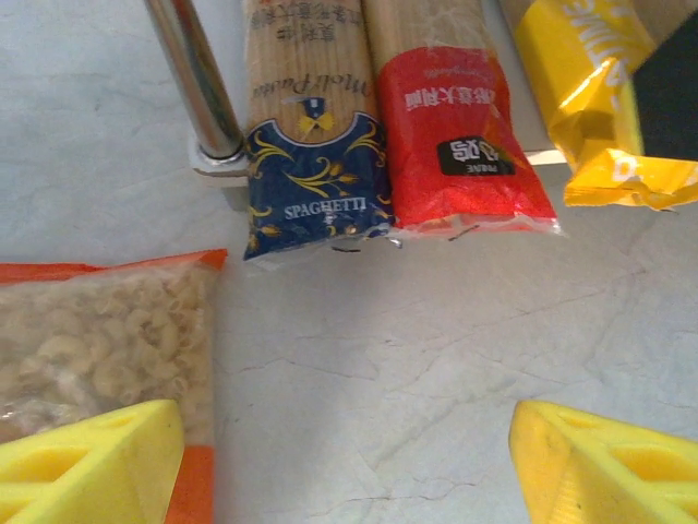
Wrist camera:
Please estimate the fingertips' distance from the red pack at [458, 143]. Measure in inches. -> approx 6.3 in
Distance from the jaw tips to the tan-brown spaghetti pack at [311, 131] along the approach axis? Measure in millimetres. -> 161 mm ahead.
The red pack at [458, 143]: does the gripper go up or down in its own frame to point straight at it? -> You'd move up.
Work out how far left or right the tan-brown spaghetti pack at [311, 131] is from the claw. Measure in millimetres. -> Estimate: 17 mm to the left.
